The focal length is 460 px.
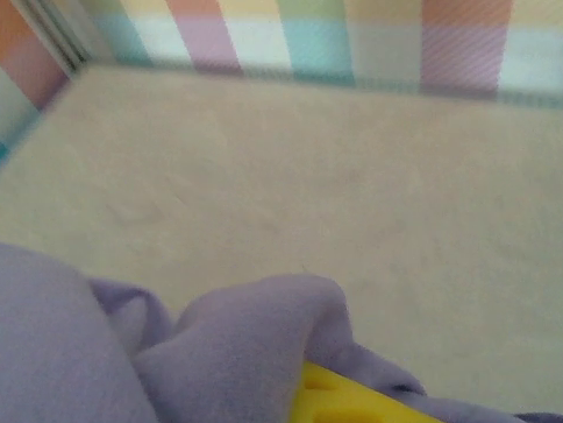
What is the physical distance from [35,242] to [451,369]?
49.5cm

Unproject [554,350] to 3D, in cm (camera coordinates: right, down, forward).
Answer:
(21.6, 11.0, 36.5)

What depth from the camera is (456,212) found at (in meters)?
0.454

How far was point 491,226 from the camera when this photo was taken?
1.434 feet

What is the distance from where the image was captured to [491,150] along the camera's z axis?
1.592 ft

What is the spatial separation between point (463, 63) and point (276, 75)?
25.4cm

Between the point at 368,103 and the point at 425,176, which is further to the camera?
the point at 368,103

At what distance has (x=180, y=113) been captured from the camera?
0.640m

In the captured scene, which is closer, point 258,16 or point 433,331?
point 433,331

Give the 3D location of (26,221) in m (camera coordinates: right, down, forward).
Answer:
(-0.336, 0.014, 0.588)

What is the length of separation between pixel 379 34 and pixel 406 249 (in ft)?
0.866

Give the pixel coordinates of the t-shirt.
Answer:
[76, 387]

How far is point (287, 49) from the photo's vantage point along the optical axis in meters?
0.616

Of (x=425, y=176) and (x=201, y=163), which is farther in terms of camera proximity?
(x=201, y=163)

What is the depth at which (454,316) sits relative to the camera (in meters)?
0.398

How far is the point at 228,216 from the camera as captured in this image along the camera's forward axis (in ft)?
1.696

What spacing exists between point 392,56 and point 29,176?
0.521m

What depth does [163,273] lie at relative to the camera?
493 millimetres
